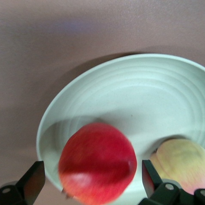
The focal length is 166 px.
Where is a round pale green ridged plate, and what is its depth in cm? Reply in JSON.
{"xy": [145, 102], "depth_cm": 18.5}
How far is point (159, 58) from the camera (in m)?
0.148
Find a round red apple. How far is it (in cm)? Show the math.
Location: (97, 166)
Endpoints: (72, 196), (122, 133)
Span in the image = sqrt((122 - 72)**2 + (196 - 133)**2) = 80 px
Actual span ~ 7.1 cm
Distance = focal length * actual span / span in the image = 166 * 7.1 / 80 = 14.7 cm
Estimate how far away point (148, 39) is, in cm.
15.7
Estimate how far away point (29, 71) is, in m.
0.165
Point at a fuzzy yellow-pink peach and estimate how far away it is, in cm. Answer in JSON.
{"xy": [187, 164], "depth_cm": 17.3}
